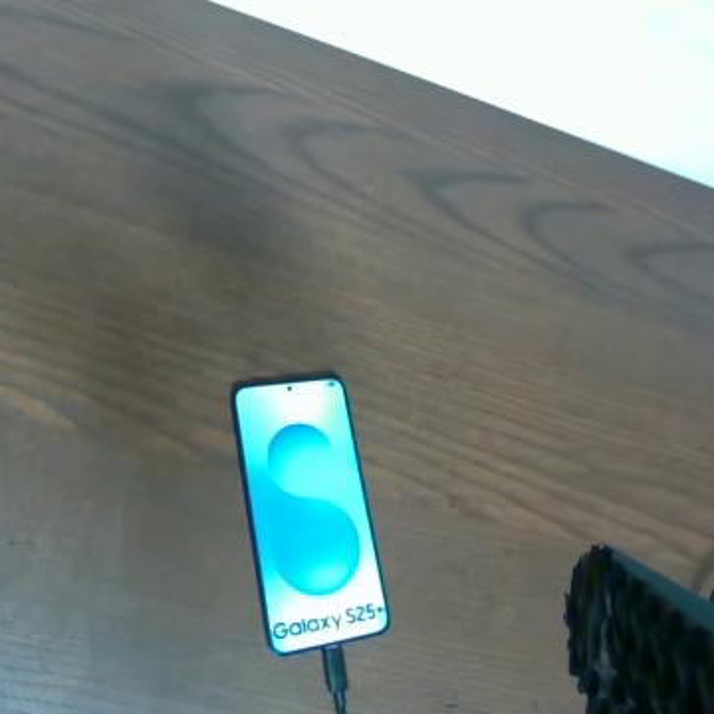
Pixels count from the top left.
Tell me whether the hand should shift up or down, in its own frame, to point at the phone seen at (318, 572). Down
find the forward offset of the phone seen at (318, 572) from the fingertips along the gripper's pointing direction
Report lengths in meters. About 0.214 m
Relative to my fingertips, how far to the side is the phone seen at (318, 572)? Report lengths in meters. Right 0.027 m
